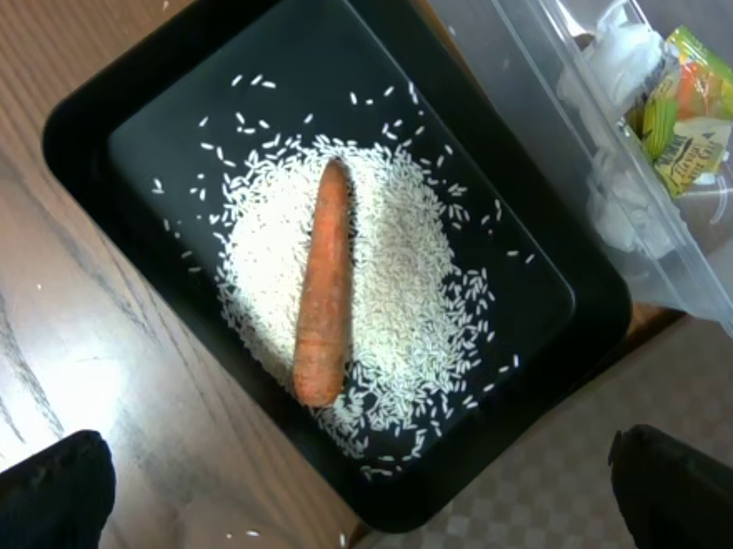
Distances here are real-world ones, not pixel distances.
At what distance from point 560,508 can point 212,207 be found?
10.77 inches

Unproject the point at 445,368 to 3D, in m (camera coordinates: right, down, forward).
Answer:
(0.046, 0.055, 0.317)

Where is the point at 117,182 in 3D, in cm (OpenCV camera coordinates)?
(-13.2, -4.9, 28.4)

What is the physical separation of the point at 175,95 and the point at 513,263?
0.698ft

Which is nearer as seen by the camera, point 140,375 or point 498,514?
point 140,375

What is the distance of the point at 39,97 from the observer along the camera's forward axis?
277 millimetres

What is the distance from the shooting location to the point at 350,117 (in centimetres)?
30.3

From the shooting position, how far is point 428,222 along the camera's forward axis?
12.28 inches

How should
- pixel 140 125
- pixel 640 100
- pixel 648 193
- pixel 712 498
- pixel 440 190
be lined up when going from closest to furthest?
pixel 712 498
pixel 648 193
pixel 640 100
pixel 140 125
pixel 440 190

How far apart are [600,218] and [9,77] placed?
0.321 m

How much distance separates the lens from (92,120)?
0.869 ft

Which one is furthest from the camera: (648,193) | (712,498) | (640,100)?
(640,100)

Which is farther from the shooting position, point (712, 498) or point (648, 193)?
point (648, 193)

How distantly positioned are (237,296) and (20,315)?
112mm

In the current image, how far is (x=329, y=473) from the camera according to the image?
0.949ft

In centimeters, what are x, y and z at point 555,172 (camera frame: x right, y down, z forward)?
(10.6, -5.8, 30.4)

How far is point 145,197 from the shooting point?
286 mm

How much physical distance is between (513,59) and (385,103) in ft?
0.241

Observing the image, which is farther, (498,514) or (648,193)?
(498,514)

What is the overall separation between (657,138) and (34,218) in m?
0.305

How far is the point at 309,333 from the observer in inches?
10.99

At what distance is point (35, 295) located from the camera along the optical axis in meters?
0.281

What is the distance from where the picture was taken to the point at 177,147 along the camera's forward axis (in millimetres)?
287
